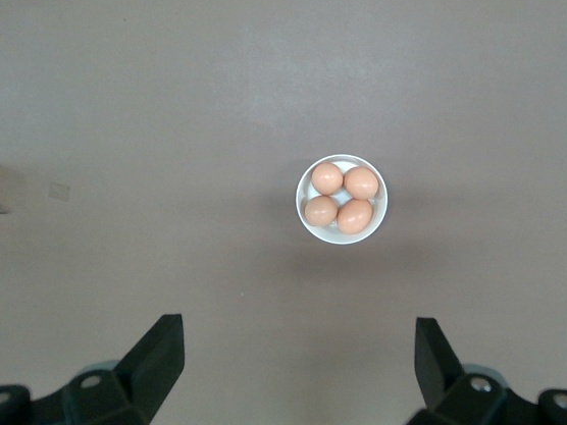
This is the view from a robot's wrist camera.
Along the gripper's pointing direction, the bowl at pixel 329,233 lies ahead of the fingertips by 37.0 cm.
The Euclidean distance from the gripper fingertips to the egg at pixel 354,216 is 36.1 cm.
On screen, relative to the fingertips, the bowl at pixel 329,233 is higher.
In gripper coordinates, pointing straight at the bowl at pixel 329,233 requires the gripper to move down.
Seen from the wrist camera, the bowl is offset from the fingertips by 1.6 cm to the right.
